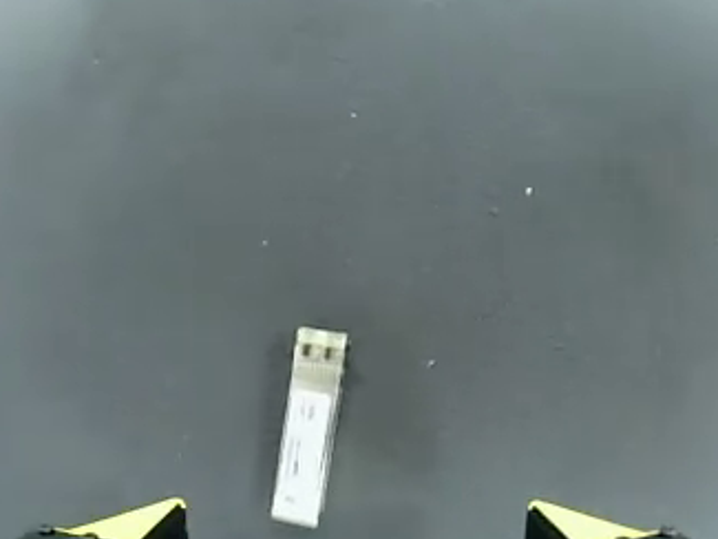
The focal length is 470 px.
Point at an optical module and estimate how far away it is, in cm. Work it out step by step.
Pixel: (310, 429)
Opposite edges: (282, 423), (335, 431)
Size in the image = sqrt((335 - 282)^2 + (431 - 423)^2) = 54 px
Actual size ≈ 1.5 cm
Depth = focal length * actual size / size in the image = 470 * 1.5 / 54 = 13.1 cm
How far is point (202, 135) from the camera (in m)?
0.146
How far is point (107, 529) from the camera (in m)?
0.082
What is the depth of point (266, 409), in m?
0.135
